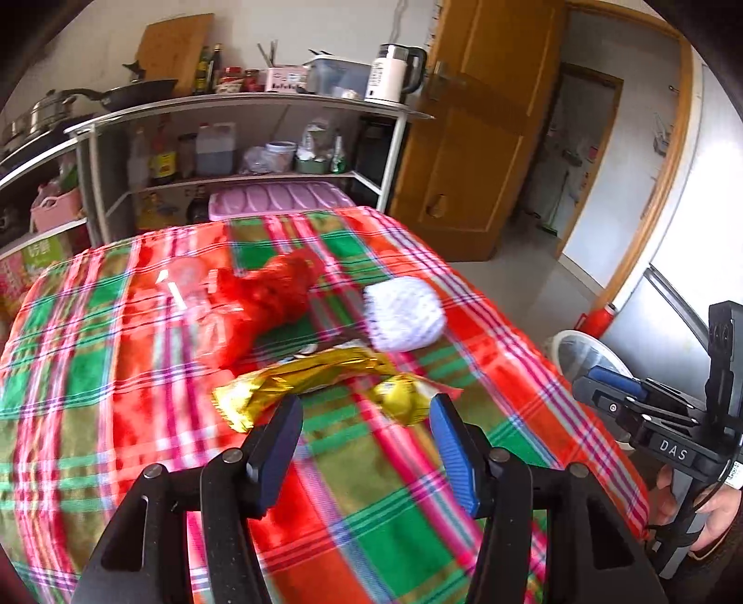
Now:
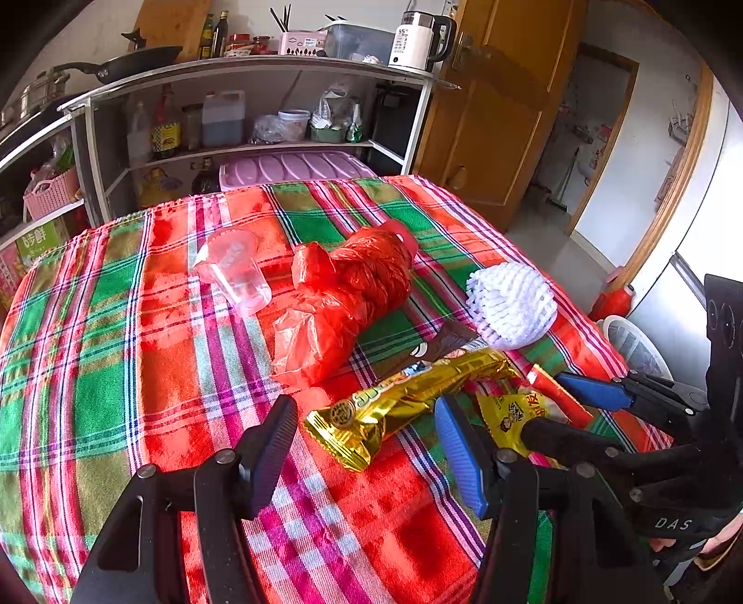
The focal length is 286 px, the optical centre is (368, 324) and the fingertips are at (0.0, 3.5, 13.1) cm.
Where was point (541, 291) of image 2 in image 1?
[424, 300]
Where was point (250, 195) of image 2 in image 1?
[214, 229]
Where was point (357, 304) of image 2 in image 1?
[254, 311]
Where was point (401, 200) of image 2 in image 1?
[342, 230]
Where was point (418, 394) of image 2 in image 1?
[283, 378]
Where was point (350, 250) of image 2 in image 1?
[257, 272]
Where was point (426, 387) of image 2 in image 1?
[287, 368]
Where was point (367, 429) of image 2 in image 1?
[245, 399]
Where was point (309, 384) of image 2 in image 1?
[219, 367]
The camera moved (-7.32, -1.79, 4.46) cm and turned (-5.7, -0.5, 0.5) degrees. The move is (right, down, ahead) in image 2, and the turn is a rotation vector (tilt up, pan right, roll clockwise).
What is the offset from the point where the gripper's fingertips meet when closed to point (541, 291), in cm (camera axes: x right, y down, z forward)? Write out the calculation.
Match in image 1: (424, 300)
Lens distortion: too large to triangulate
Estimated depth ≈ 16.9 cm
Right of the camera ≈ 11.8 cm
Down from the camera ≈ -2.3 cm
Offset = (right, down, depth) − fingertips = (11.8, -2.3, 16.9) − (0.0, 3.5, 13.1) = (11.8, -5.8, 3.8) cm
If I closed now, would that point be between the fingertips? no
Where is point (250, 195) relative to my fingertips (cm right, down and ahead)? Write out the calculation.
Match in image 1: (214, 229)
Lens distortion: too large to triangulate
Estimated depth ≈ 25.4 cm
Right of the camera ≈ -12.1 cm
Down from the camera ≈ -13.2 cm
Offset = (right, down, depth) − fingertips = (-12.1, -13.2, 25.4) − (0.0, 3.5, 13.1) = (-12.1, -16.7, 12.3) cm
If I closed now, would that point be between the fingertips? no
